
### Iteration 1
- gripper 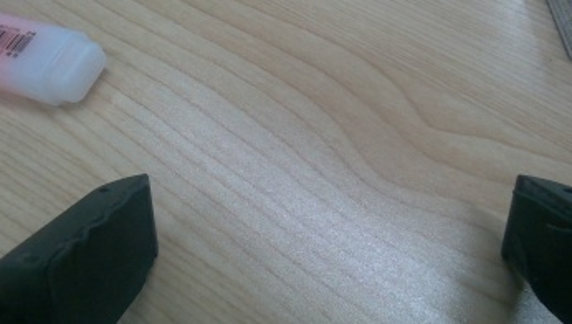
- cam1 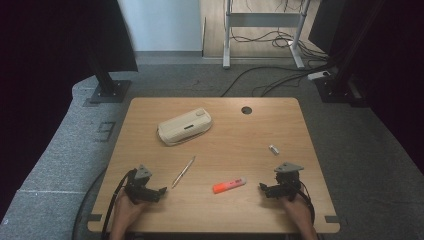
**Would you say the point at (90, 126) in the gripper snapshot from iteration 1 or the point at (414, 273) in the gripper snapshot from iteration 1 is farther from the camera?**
That's the point at (90, 126) in the gripper snapshot from iteration 1.


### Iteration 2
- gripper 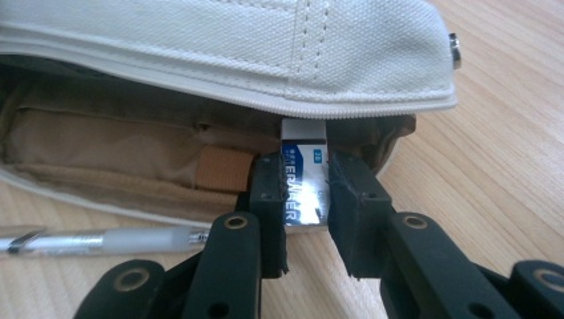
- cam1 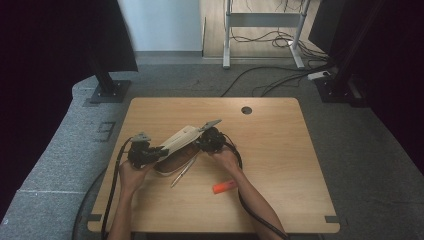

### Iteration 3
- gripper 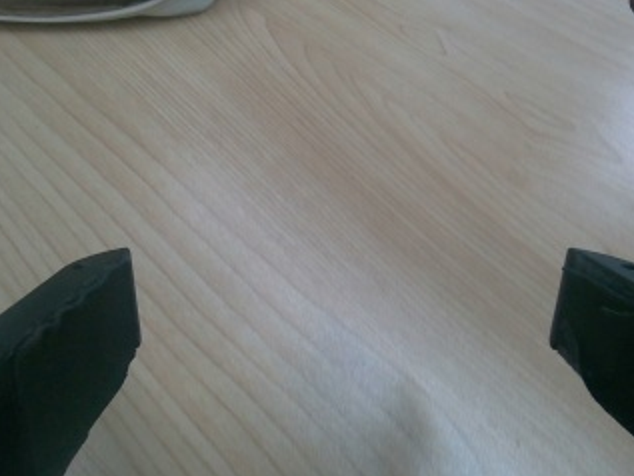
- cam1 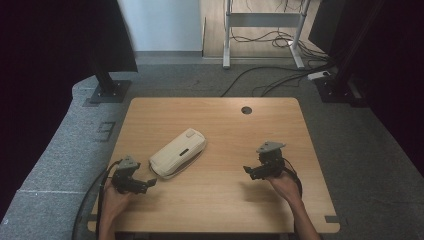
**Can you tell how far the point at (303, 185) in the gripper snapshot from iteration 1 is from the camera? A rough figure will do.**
It's about 0.11 meters away.

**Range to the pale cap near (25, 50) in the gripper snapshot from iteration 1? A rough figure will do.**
About 0.11 meters from the camera.

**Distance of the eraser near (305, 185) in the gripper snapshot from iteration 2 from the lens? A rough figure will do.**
The depth is 0.10 meters.

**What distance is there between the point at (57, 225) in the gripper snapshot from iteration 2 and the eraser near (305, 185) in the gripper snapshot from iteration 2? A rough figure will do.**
It comes to 0.13 meters.

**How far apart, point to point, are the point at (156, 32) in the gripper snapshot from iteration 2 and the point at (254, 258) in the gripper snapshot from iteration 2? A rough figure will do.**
approx 0.07 meters

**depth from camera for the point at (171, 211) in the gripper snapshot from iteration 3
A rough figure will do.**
0.18 meters or so.

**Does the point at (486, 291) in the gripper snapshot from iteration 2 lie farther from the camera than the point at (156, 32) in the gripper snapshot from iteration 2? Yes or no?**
No.

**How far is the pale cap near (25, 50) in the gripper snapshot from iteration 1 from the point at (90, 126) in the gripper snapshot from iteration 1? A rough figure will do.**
I get 0.03 meters.

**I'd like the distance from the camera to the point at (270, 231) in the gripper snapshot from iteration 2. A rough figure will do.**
It's roughly 0.08 meters from the lens.

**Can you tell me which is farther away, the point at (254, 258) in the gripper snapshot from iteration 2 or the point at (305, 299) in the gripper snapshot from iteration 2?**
The point at (305, 299) in the gripper snapshot from iteration 2 is deeper.

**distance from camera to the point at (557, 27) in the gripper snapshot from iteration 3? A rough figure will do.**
The depth is 0.25 meters.

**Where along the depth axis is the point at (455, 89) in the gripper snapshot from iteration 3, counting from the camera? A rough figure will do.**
0.22 meters from the camera.

